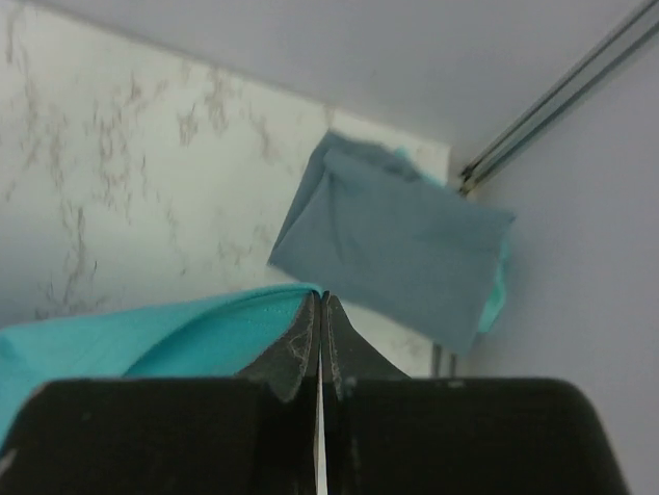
Distance of the point at (x=395, y=243) from the lens (inches)?
19.0 inches.
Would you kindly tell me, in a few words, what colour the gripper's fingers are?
Black or very dark
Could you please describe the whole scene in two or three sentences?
A dark gripper at the bottom of the view is at the edge of a piece of fabric, with more fabric lying in a folded pile further away. The surface beneath is pale with a marble-like pattern. Plain pale panels stand around it, with a metallic strip running along the one at the upper right.
I'm checking: point (x=331, y=313) further than 10 inches from the camera? Answer yes or no.
No.
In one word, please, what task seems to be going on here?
Folding
